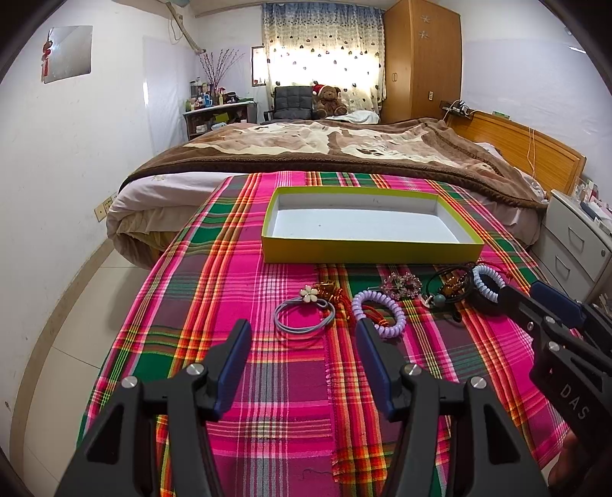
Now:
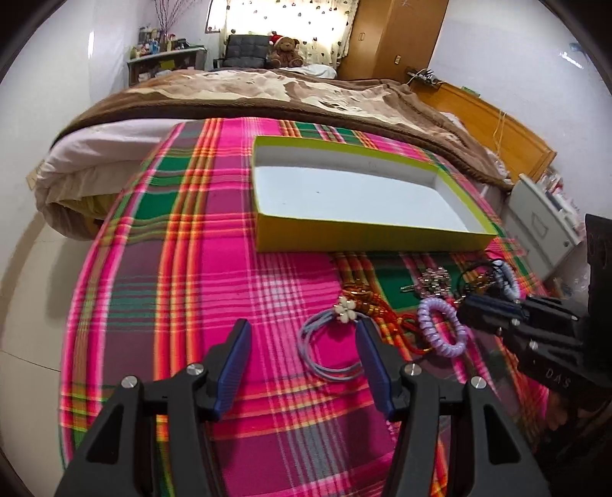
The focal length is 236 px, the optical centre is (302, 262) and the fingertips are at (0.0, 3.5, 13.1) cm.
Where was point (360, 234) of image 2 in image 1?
[340, 249]
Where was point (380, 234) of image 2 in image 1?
[358, 249]
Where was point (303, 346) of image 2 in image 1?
[277, 314]
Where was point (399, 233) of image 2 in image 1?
[376, 246]
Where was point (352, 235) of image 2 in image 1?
[333, 250]
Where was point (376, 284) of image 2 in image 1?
[346, 284]
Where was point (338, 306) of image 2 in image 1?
[303, 291]
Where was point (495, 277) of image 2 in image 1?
[465, 278]
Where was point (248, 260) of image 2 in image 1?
[258, 267]
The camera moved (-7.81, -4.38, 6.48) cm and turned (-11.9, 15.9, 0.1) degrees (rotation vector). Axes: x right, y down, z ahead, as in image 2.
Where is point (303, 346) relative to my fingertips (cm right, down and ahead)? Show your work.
In image 1: (277, 314)
Lens distortion: small
With the camera's turn undone = (277, 314) rotated by (11.9, -15.9, -0.1) degrees = (208, 266)
Parallax in x = 208 - 303 = -95 px
Pixels from centre = 208 - 302 = -94 px
Depth = (focal length * move right - pixels from centre * move ahead) / parallax = (236 * (-7.81) - (-94) * 6.48) / (-95) = (-1843.16 - (-609.12)) / (-95) = -1234.04 / (-95) = 13.0 cm
Right of the camera: about 0.1 cm
Down from the camera: about 4.8 cm
From the fingertips = (right, down, depth) - fingertips = (0.1, 4.8, 13.0) - (0.0, 3.5, 13.1) = (0.1, 1.3, -0.1) cm
Would closing now pinch that exact spot? maybe
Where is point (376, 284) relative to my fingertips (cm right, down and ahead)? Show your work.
In image 1: (346, 284)
Lens distortion: small
With the camera's turn undone = (346, 284) rotated by (11.9, -15.9, -0.1) degrees = (280, 234)
Parallax in x = 280 - 376 = -96 px
Pixels from centre = 280 - 302 = -22 px
Depth = (focal length * move right - pixels from centre * move ahead) / parallax = (236 * (-7.81) - (-22) * 6.48) / (-96) = (-1843.16 - (-142.56)) / (-96) = -1700.6 / (-96) = 17.7 cm
Right of the camera: about 5.8 cm
Down from the camera: about 1.7 cm
From the fingertips = (right, down, depth) - fingertips = (5.8, 1.7, 17.7) - (0.0, 3.5, 13.1) = (5.8, -1.8, 4.6) cm
Would closing now pinch that exact spot? no
